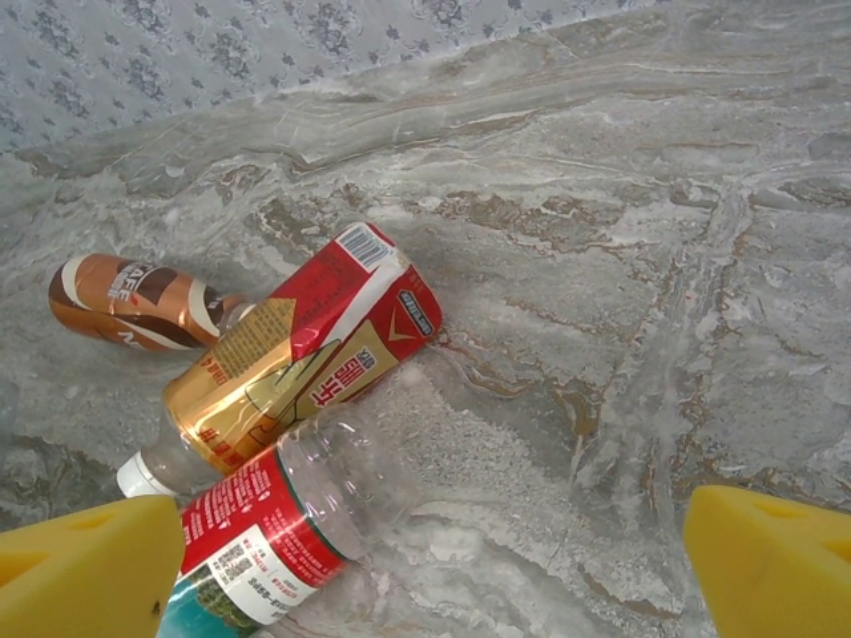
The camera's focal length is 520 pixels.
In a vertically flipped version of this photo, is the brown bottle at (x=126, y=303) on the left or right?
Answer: Left.
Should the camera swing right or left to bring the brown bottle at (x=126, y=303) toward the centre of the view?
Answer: Left.
